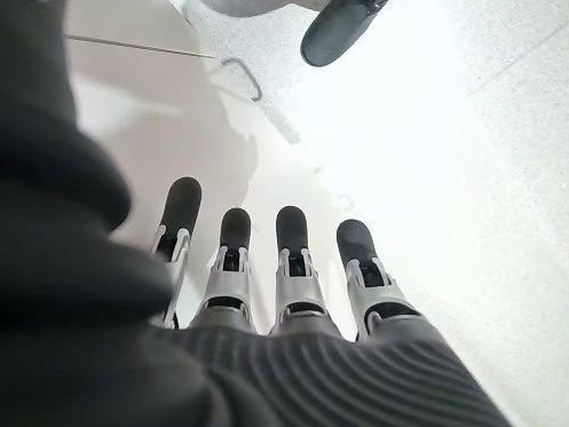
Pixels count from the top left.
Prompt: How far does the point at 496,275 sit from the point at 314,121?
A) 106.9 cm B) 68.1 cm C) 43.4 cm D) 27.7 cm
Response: C) 43.4 cm

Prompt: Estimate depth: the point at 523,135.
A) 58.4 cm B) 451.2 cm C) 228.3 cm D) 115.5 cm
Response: A) 58.4 cm

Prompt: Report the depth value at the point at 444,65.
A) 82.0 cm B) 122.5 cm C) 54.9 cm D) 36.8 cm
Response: C) 54.9 cm

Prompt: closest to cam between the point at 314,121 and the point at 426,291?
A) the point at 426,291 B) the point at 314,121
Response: B) the point at 314,121

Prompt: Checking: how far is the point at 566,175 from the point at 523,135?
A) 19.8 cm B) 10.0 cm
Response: B) 10.0 cm

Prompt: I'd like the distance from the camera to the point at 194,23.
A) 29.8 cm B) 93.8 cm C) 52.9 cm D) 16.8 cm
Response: C) 52.9 cm

